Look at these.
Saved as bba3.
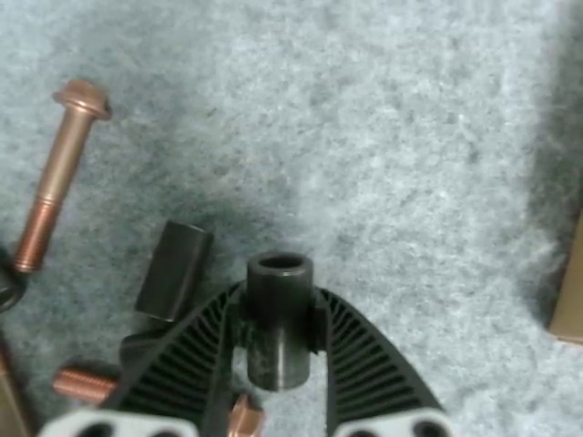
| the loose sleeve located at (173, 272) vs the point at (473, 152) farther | the point at (473, 152) |
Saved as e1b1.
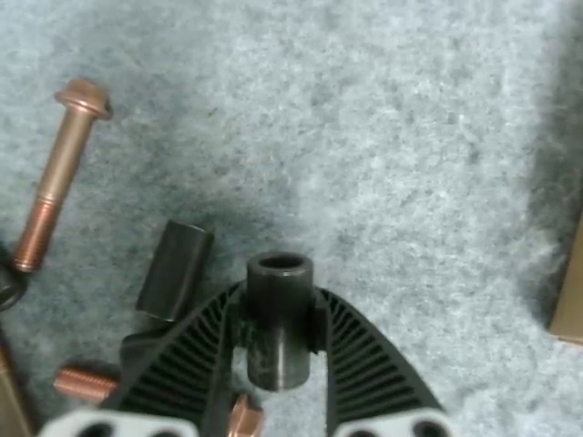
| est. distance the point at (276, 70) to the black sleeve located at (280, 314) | 103 millimetres |
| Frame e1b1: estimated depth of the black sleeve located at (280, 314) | 113 millimetres |
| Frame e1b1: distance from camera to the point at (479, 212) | 155 millimetres |
